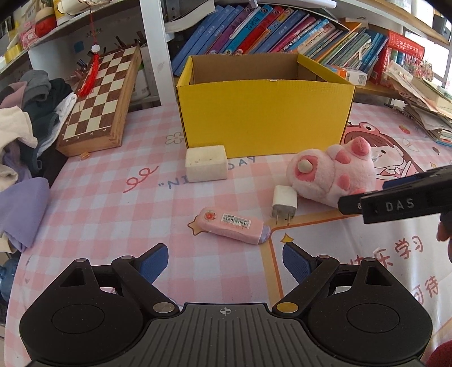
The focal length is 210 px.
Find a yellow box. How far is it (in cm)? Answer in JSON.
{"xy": [258, 103], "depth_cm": 23.8}
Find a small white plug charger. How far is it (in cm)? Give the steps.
Pixel: (284, 196)
Opposite edges: (283, 219), (286, 186)
Apparent size = √((286 - 283)² + (219 - 186)²) = 33 px
Physical size ≈ 3.7 cm
Depth = focal length · physical size / apparent size = 210 · 3.7 / 33 = 23.5 cm
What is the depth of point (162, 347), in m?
0.04
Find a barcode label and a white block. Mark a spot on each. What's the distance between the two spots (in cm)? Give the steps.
Barcode label: at (228, 218), depth ≈ 21.2 cm
White block: at (206, 163), depth ≈ 25.8 cm
Offset in the image plane ≈ 6.8 cm
Depth offset = 25.8 - 21.2 = 4.6 cm
Straight-line distance = √(offset in the image plane² + depth offset²) = √(6.8² + 4.6²) = 8.2 cm
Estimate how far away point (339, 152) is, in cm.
19.7
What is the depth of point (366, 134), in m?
0.35
